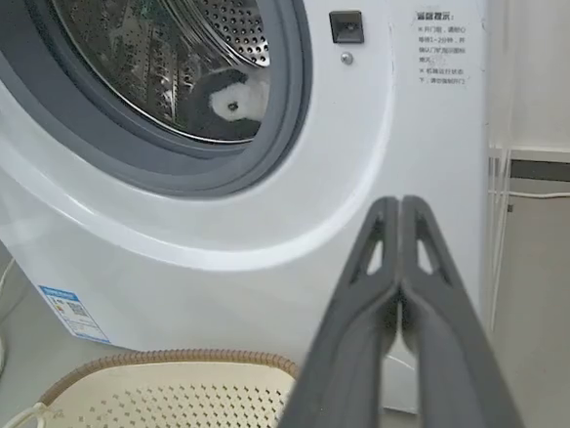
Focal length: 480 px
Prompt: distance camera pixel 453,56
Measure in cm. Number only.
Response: 27.5

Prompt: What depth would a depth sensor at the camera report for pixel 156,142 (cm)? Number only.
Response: 57.2

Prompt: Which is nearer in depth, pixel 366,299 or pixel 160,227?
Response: pixel 366,299

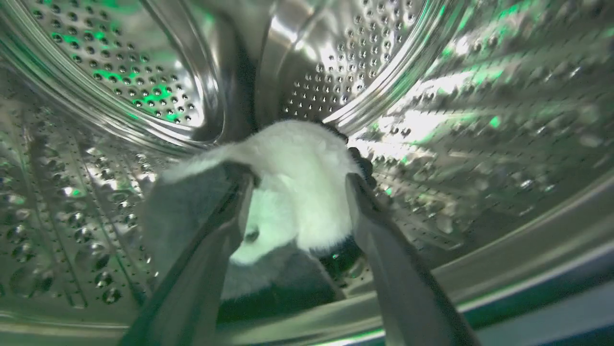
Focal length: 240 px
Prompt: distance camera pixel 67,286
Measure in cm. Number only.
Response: 12.6

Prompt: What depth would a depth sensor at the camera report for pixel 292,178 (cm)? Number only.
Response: 18.5

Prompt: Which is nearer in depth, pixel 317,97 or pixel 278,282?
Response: pixel 278,282

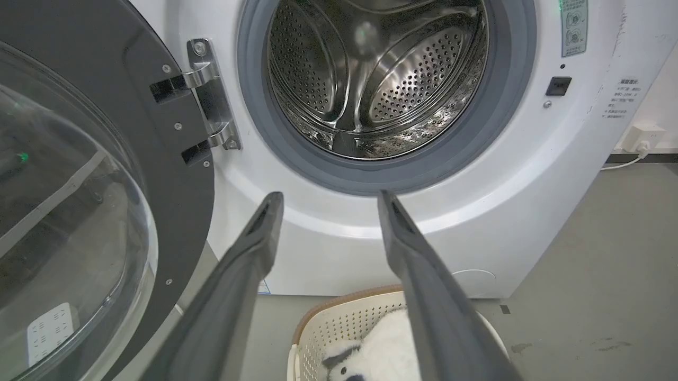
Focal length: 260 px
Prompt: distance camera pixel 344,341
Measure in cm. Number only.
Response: 49.7

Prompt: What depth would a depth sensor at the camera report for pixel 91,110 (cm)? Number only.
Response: 21.1

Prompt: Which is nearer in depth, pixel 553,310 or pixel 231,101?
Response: pixel 231,101

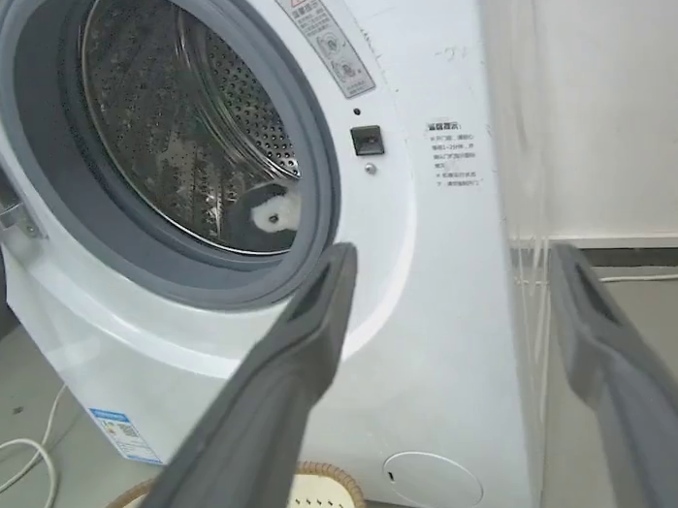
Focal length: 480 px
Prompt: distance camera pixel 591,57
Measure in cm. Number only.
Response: 68.9

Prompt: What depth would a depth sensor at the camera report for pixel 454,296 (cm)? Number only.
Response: 36.9

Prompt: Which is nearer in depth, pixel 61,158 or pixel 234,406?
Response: pixel 234,406

